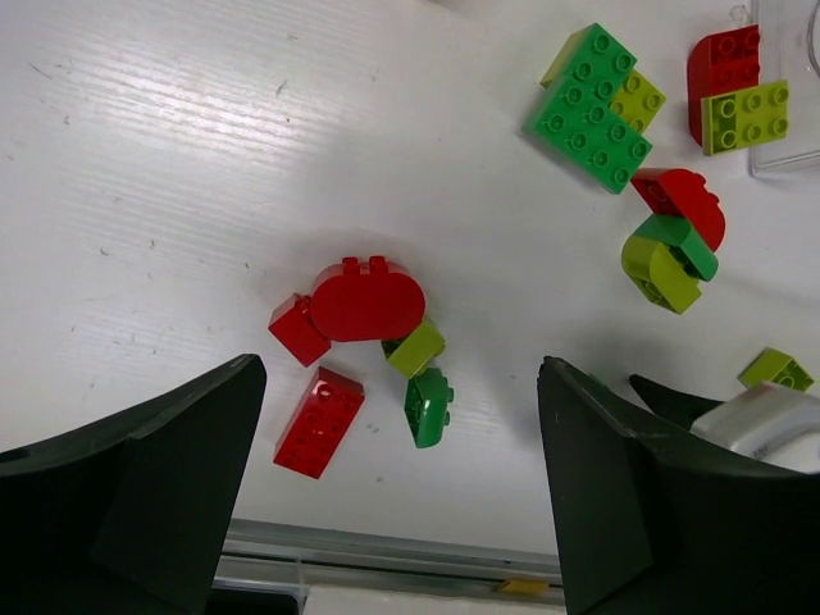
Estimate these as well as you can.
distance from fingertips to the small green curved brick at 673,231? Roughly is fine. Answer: That's about 0.23m.
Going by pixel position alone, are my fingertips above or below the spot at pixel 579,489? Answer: In the photo, the fingertips are above the spot at pixel 579,489.
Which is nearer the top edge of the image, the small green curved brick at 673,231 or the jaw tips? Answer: The small green curved brick at 673,231 is closer to the top edge than the jaw tips.
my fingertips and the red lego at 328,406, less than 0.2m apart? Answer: Yes
